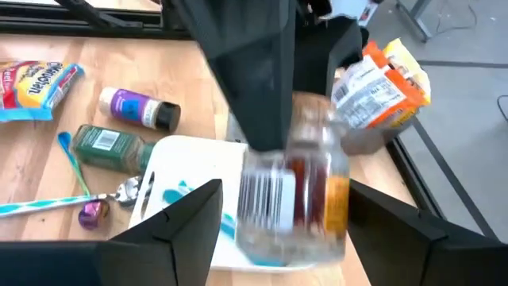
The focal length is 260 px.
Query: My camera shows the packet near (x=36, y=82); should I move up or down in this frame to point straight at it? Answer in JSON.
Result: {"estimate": "up"}
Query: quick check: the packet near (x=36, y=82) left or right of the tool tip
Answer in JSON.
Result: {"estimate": "left"}
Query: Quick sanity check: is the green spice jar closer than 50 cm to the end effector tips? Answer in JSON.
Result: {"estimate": true}
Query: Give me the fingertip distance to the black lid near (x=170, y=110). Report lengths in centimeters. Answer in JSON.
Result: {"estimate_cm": 30.9}
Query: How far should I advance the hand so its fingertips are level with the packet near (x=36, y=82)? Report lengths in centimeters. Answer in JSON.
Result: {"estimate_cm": 26.4}
